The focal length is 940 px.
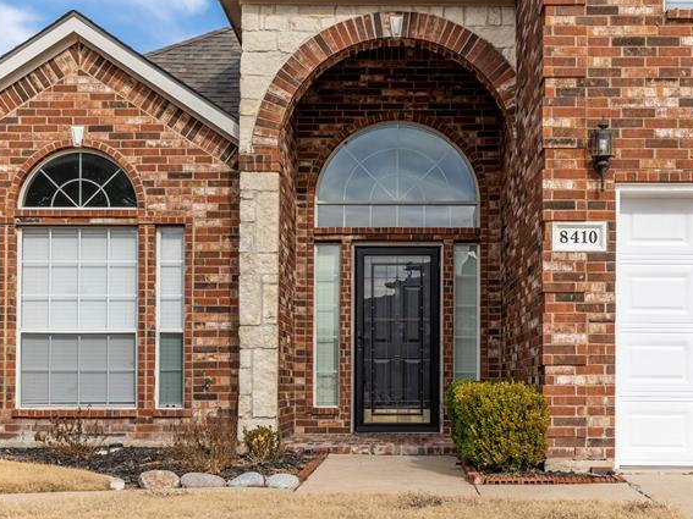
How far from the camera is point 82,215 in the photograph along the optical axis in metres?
11.2

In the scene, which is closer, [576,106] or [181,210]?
[576,106]

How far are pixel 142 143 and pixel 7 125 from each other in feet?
5.24

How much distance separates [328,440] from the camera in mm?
11274

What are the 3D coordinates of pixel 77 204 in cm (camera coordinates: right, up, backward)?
(-319, 66, -1125)

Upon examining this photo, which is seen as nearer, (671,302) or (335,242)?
(671,302)

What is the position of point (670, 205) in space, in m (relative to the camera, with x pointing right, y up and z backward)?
(3.04, 0.50, -8.72)

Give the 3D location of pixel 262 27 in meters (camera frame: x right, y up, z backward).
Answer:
(-0.94, 2.59, -10.47)

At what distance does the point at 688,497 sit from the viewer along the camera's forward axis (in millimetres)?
7182

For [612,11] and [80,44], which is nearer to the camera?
[612,11]

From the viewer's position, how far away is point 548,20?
8648 mm

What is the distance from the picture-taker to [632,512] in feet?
21.1

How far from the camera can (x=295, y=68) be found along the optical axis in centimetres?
1048

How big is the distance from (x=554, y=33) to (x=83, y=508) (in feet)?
18.8

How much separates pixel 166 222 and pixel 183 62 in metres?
3.21

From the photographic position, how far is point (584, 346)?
850cm

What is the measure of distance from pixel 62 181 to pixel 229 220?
204cm

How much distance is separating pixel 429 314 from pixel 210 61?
15.7 ft

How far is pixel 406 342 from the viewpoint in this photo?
12.0m

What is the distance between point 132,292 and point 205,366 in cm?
126

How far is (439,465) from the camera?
9.40 meters
